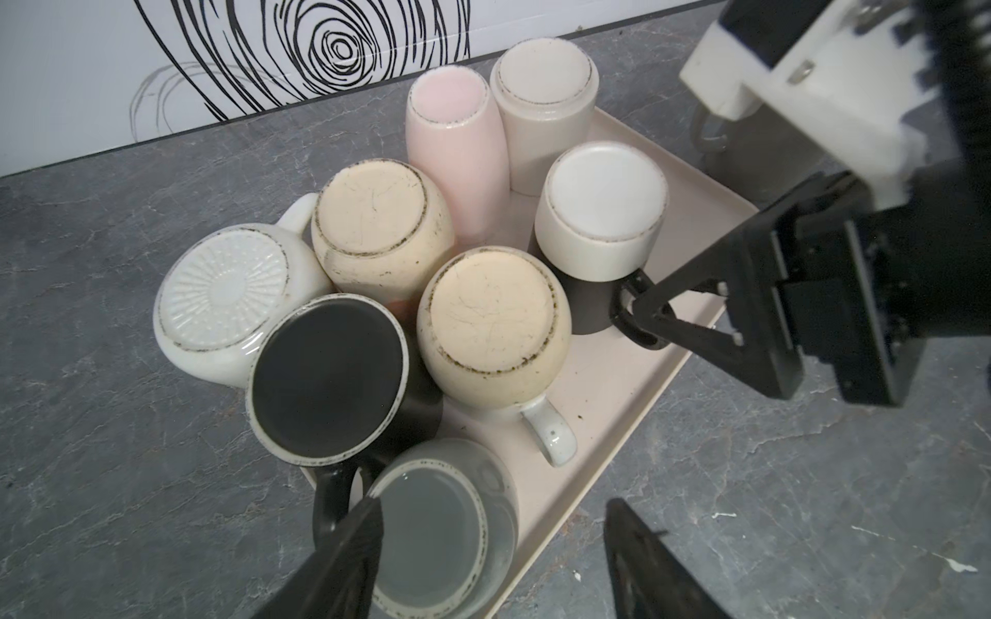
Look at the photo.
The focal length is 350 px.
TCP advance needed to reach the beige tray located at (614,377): 14.8 centimetres
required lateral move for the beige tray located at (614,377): right
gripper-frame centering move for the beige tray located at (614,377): right 9.3 centimetres; down 6.6 centimetres
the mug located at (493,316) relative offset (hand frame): right 0.3 centimetres; up 0.6 centimetres; forward 9.9 centimetres
